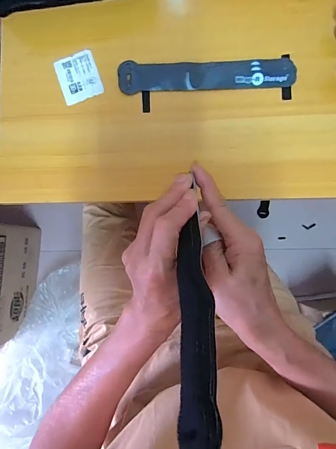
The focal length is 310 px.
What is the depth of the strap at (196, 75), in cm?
35.7
